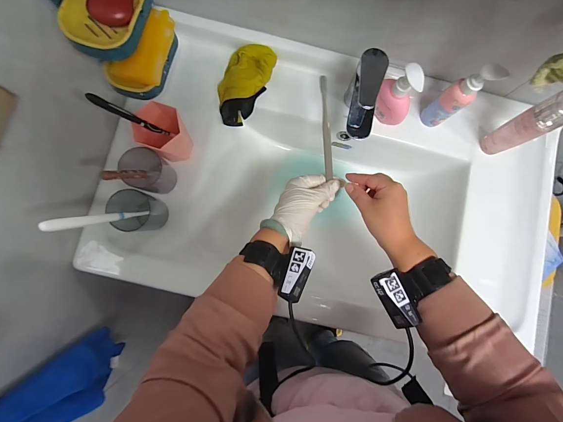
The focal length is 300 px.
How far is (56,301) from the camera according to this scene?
49.1 cm

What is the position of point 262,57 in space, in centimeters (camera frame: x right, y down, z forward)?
(-3.2, -28.2, 54.7)

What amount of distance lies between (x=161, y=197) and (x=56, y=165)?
0.479 ft

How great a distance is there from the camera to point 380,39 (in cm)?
52.4

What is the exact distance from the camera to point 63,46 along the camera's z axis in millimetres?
395

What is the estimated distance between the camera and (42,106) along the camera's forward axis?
388 mm

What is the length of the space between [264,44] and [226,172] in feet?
0.802

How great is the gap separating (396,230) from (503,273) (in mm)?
317

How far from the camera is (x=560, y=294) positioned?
4.181 feet

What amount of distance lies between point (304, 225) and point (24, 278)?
38.4cm

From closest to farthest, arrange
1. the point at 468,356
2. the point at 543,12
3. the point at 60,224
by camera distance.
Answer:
the point at 468,356
the point at 60,224
the point at 543,12

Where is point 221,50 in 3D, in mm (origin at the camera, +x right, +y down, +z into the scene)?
(-111, -301, 563)

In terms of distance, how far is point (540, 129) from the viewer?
42.2 centimetres

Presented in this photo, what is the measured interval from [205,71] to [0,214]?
379 mm

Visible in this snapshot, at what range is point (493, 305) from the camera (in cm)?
53.3

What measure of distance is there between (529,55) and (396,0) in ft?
0.793

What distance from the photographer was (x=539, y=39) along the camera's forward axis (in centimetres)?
45.2

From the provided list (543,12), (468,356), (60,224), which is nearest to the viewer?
(468,356)

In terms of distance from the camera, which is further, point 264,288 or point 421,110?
point 421,110

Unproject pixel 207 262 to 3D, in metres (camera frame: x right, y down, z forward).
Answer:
(-0.133, 0.094, 0.558)

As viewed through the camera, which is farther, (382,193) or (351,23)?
(351,23)

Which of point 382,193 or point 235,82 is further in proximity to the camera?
point 235,82

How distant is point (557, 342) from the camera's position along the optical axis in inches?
50.59
